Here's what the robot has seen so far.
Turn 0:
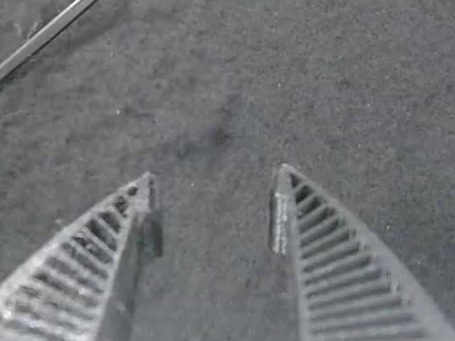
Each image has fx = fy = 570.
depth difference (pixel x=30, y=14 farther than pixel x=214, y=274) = 3.3cm
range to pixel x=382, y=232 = 18.5cm
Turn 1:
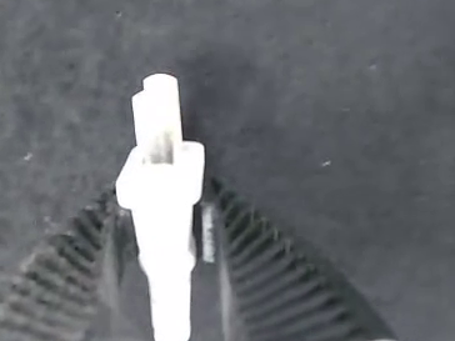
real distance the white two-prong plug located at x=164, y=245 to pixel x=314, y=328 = 3.8cm
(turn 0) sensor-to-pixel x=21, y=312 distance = 9.2cm
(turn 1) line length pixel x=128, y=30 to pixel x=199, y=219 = 4.2cm
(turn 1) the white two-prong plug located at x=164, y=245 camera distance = 11.5cm
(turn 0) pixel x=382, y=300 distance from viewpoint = 9.6cm
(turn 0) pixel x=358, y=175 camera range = 19.2cm
